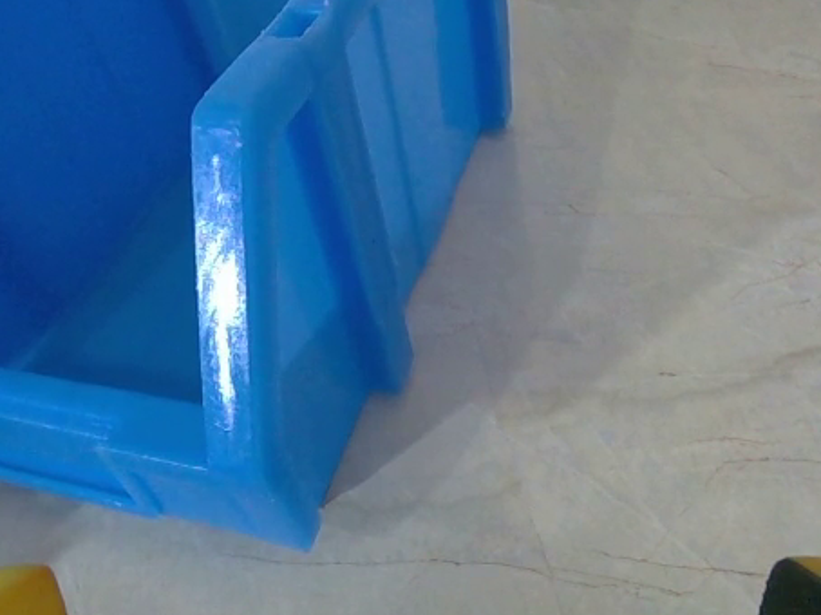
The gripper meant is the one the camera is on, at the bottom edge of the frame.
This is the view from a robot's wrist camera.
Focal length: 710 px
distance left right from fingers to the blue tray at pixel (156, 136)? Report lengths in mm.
left: 107 millimetres
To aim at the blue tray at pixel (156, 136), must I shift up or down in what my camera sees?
up
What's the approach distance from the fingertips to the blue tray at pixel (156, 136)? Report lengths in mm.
approx. 236 millimetres
